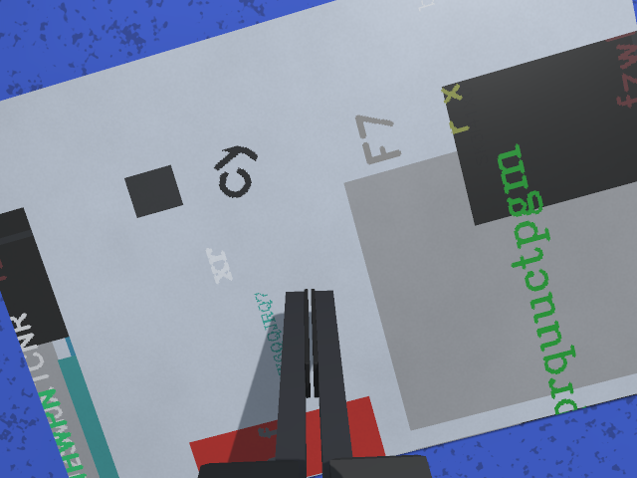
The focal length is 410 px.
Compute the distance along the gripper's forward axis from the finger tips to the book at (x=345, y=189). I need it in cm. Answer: ~1.9 centimetres.
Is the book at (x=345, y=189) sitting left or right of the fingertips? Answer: Right.
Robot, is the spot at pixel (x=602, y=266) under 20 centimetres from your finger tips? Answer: Yes.
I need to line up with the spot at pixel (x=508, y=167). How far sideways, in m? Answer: 0.057 metres right.
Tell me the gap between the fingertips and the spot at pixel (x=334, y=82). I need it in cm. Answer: ~6.2 centimetres.
